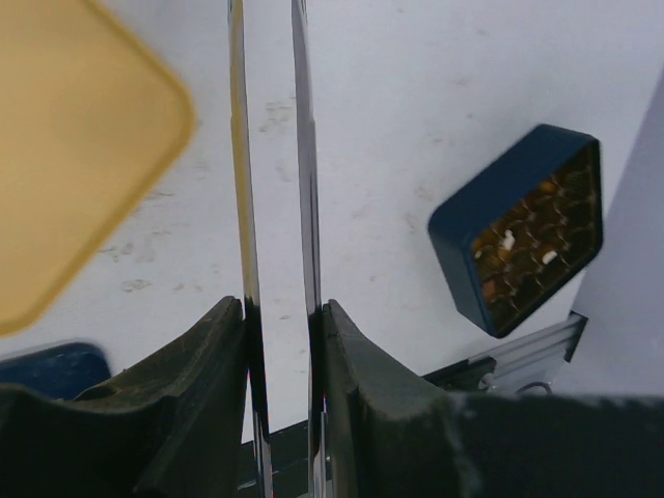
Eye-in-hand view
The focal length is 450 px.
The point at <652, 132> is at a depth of 635 mm.
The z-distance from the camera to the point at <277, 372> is 463 mm.
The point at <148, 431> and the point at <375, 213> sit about 395 mm from each other.
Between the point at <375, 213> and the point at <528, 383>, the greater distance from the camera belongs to the point at <528, 383>.
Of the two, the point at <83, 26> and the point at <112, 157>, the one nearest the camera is the point at <83, 26>.
